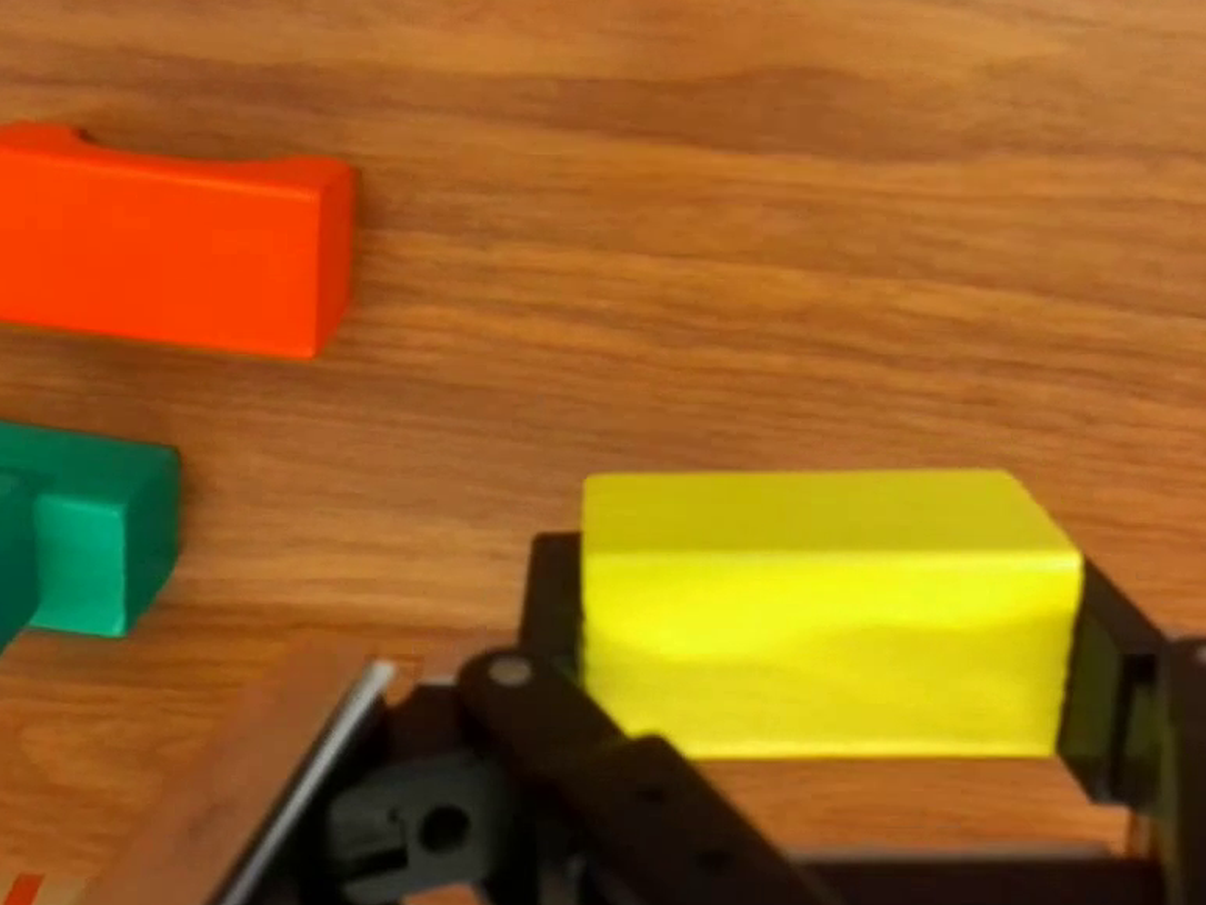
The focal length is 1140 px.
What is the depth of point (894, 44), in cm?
20.0
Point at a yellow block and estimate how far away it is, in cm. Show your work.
Position in the image: (830, 612)
Edges: (585, 617), (1073, 611)
Span in the image = √((1073 − 585)² + (617 − 611)²) = 488 px
True span ≈ 6.1 cm
Depth = focal length × true span ÷ span in the image = 1140 × 6.1 ÷ 488 = 14.2 cm
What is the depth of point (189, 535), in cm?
24.1
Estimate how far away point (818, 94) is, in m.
0.204
